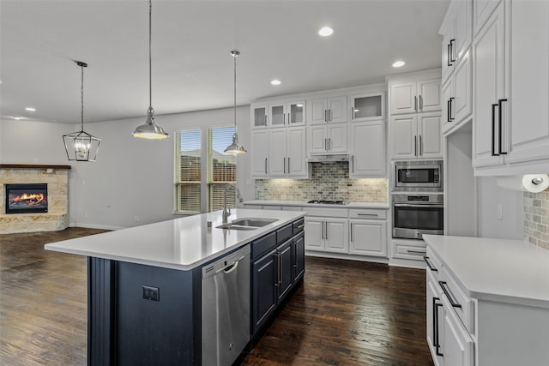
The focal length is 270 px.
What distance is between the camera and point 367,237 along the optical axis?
4.33 metres

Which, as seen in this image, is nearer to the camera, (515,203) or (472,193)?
(515,203)

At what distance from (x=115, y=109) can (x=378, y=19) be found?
5739mm

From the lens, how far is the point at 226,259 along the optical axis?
179 cm

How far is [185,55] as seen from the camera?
3.50 m

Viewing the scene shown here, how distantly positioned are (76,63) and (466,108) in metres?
4.59

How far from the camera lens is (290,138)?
16.7ft

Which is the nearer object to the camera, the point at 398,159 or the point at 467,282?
the point at 467,282

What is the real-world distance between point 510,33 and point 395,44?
2.15 meters

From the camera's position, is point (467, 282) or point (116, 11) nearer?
point (467, 282)

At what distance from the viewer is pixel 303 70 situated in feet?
13.1

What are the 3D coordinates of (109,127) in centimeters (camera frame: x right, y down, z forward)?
(-441, -149, 730)

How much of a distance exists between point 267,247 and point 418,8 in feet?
8.65

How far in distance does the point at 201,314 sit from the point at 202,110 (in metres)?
5.43

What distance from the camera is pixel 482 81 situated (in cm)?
166

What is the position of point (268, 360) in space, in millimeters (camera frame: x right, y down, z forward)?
(-41, 1308, 2012)

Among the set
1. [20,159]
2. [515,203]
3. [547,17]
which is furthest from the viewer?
[20,159]

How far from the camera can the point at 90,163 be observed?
7.50m

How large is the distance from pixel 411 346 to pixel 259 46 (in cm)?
339

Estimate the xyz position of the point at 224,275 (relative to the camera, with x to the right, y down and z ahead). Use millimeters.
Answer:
(-327, 604, 1780)

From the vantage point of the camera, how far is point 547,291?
1.05m

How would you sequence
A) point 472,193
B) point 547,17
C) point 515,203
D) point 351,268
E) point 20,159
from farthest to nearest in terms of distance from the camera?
point 20,159
point 351,268
point 472,193
point 515,203
point 547,17

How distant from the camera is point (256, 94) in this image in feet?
16.7
